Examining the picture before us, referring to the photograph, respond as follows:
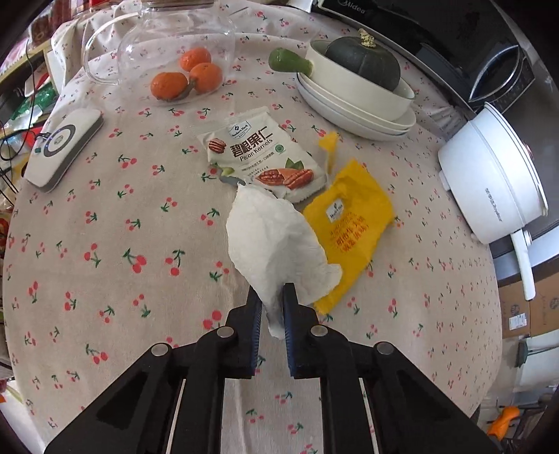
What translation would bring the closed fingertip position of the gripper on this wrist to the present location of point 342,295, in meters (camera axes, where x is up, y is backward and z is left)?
(-0.007, -0.010, -0.049)

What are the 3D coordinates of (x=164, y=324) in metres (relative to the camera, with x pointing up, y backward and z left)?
(-0.055, -0.112, 0.068)

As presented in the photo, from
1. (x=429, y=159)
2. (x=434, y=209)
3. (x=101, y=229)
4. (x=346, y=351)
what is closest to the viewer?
(x=346, y=351)

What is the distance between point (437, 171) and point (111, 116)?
0.478 metres

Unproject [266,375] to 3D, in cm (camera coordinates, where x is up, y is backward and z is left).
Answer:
(-9.1, -11.8, 0.4)

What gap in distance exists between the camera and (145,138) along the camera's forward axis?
0.152 metres

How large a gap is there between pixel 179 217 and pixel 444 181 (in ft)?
1.302

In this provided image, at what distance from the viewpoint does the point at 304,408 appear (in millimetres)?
114

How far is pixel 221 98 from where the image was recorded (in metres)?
0.193

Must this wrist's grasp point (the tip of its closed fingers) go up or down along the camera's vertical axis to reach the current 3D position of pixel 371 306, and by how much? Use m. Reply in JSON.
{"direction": "down", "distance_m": 0.023}

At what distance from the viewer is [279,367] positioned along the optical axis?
0.403 ft

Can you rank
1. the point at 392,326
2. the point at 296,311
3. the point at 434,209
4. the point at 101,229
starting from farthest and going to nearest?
the point at 434,209, the point at 392,326, the point at 101,229, the point at 296,311

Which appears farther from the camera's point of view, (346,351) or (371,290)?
(371,290)

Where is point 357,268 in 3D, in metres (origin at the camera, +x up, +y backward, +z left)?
(-0.025, -0.152, -0.064)

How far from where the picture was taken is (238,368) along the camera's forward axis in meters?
0.063

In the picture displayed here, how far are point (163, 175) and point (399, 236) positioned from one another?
222 mm

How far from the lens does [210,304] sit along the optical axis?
126 mm

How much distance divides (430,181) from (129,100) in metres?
0.420

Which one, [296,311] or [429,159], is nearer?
[296,311]

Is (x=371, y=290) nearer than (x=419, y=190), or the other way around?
(x=371, y=290)

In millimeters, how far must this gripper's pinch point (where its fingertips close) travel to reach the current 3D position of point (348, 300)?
65

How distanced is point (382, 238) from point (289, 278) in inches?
4.71

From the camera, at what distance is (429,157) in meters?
0.294

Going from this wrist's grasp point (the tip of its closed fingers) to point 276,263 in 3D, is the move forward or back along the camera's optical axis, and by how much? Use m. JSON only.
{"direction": "back", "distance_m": 0.025}

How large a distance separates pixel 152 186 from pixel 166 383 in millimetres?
135

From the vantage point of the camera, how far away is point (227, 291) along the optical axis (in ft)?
0.432

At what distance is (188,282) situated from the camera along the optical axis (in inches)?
4.98
